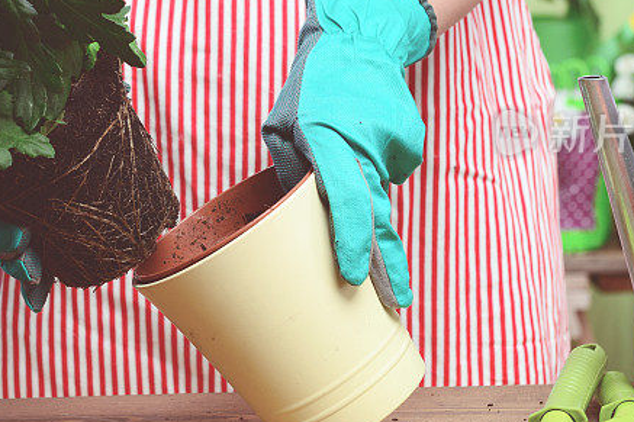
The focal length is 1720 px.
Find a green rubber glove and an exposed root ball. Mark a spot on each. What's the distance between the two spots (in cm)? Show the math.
Green rubber glove: at (357, 116), depth ≈ 105.4 cm
Exposed root ball: at (89, 187), depth ≈ 97.9 cm
Offset across the image ≈ 16.4 cm
Depth offset = 105.4 − 97.9 = 7.5 cm
Distance = √(offset across the image² + depth offset²) = √(16.4² + 7.5²) = 18.0 cm
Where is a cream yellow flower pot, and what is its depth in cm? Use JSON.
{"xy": [283, 315], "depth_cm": 96.4}
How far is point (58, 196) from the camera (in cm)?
97.7
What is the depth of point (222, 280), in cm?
95.1
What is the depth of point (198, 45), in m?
1.376
